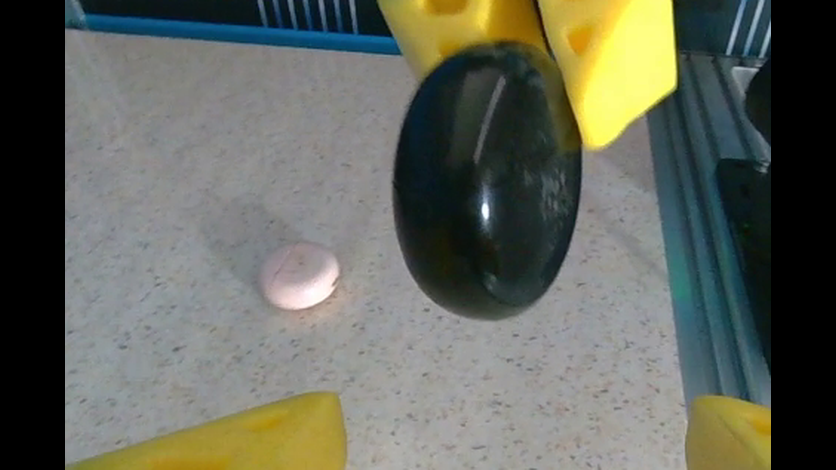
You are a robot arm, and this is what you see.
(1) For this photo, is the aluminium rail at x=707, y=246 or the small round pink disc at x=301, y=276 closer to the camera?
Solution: The small round pink disc.
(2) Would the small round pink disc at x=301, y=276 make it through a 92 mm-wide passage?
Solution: Yes.
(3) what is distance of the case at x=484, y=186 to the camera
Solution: 84 mm.
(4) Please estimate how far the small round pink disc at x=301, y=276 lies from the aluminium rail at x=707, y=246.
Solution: 277 mm.
